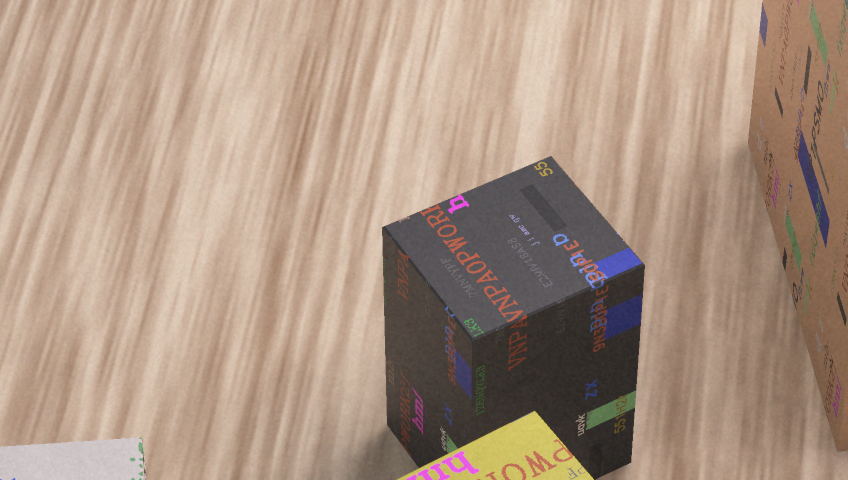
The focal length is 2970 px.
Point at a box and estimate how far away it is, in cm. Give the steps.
Pixel: (512, 320)
Opposite edges: (384, 305), (640, 322)
Size in the image = √((640 - 384)² + (322 - 305)²) = 257 px
True size ≈ 10.0 cm
Distance from the camera = focal length · true size / size in the image = 2970 · 10.0 / 257 = 115.6 cm
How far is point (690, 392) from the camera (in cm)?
121.8
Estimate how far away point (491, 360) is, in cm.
109.5
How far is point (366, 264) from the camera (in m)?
1.268
